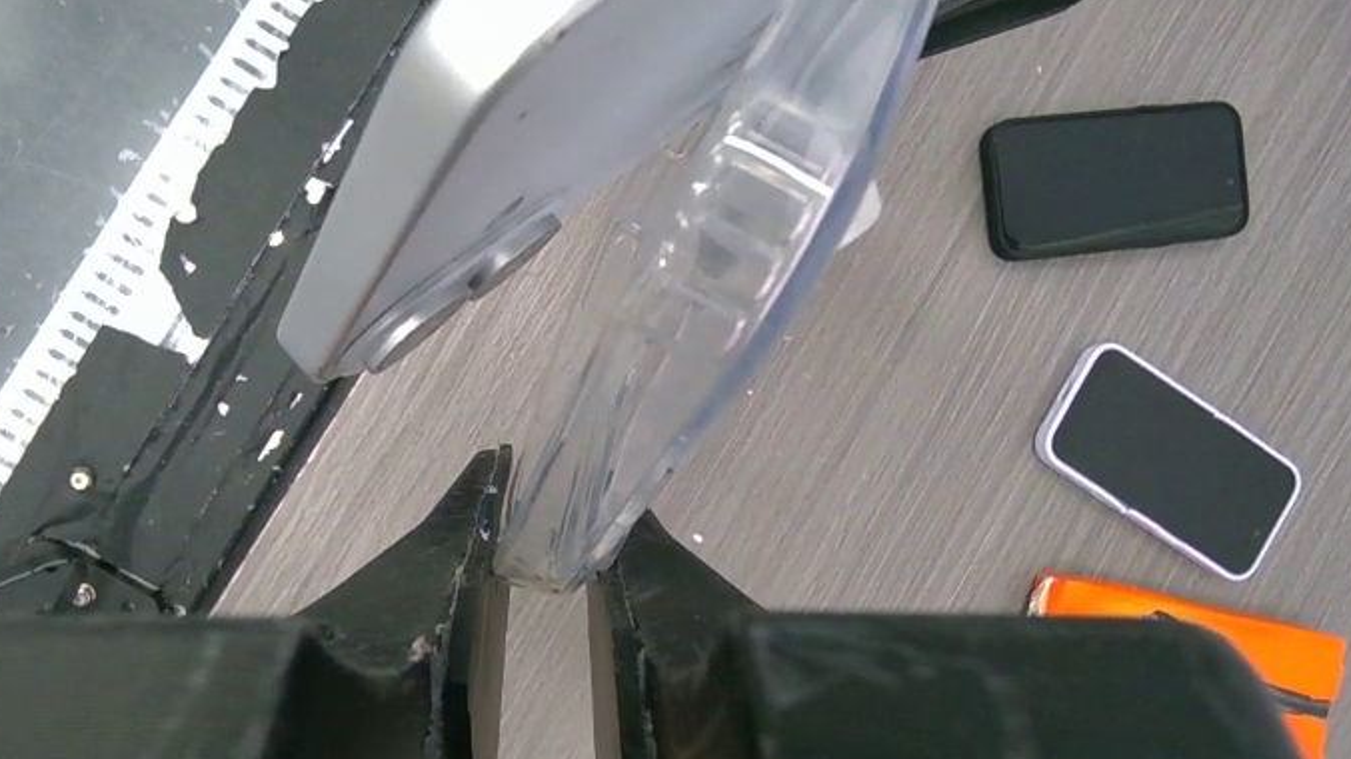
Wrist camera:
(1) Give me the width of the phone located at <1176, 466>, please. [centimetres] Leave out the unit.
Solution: 7.8
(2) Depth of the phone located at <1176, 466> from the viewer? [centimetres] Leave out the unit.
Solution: 47.4
